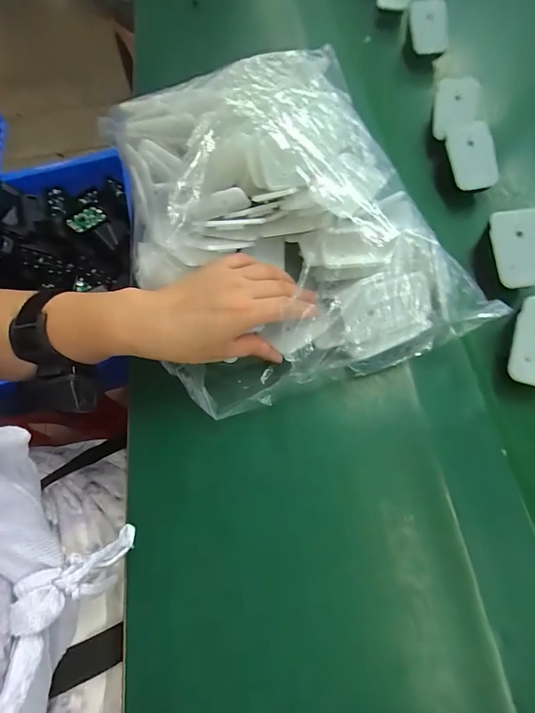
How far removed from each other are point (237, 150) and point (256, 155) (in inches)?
0.65

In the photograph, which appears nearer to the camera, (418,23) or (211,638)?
(211,638)

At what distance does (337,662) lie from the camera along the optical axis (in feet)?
0.84

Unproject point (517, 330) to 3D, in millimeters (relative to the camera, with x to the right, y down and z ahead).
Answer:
(195, -20, 268)

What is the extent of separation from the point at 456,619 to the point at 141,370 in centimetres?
29.1

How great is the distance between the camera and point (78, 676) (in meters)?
0.23

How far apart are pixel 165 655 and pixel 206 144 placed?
1.357 ft

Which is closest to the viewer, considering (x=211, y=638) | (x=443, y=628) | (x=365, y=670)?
(x=443, y=628)

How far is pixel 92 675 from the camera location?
0.782 feet

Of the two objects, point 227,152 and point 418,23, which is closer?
point 227,152

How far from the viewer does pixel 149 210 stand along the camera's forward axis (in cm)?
30.7

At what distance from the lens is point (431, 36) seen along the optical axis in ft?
1.31

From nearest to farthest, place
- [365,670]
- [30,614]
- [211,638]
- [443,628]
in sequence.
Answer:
[30,614]
[443,628]
[365,670]
[211,638]

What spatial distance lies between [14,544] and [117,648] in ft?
0.43

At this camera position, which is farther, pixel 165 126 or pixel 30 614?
pixel 165 126

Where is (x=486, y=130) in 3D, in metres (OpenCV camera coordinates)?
(0.206, -0.213, 0.325)

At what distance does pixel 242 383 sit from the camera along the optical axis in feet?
1.00

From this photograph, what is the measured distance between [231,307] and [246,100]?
19.1 cm

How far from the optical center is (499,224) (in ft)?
0.97

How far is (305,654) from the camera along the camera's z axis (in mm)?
266

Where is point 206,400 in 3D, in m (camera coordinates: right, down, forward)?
(-0.051, 0.037, 0.289)

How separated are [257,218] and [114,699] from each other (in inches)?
15.39

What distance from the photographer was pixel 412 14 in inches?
15.53
